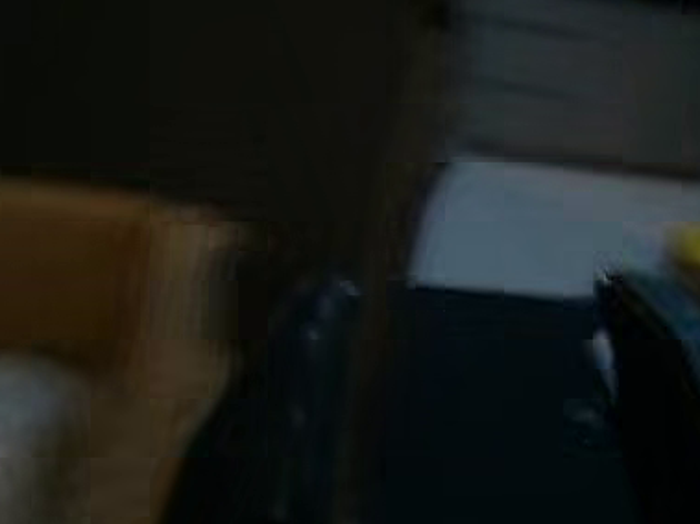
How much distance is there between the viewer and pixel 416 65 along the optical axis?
84.9cm

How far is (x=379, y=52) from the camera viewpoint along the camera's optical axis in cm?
83.9

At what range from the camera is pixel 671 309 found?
0.086m

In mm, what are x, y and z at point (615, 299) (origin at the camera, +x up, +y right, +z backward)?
(-5, 33, -92)

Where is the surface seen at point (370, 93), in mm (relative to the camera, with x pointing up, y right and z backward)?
(195, 24, -855)

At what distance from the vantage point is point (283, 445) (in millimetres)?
76

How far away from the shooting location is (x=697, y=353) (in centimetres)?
7.8

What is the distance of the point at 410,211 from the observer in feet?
3.006

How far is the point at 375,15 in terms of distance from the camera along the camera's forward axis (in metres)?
0.825

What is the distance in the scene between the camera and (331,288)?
0.311 feet

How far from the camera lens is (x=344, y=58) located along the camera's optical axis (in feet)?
2.747
